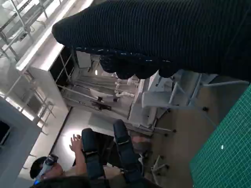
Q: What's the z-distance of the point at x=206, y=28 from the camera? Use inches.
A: 2.9in from the camera.
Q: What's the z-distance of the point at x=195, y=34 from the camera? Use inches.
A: 3.0in from the camera.
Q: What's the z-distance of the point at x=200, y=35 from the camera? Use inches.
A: 2.9in from the camera.
